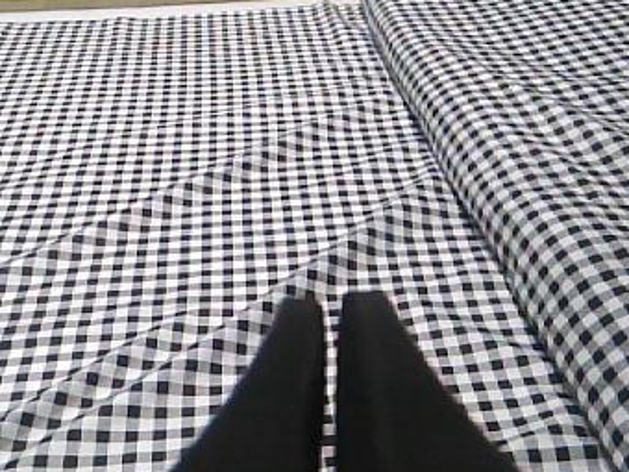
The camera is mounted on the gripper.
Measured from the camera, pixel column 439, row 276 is 85 cm away.
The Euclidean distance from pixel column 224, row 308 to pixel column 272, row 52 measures 57 cm.
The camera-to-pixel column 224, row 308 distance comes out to 83 cm.
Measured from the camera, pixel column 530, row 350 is 76 cm away.
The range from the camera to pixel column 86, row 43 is 135 cm.
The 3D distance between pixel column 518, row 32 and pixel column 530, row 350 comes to 52 cm.
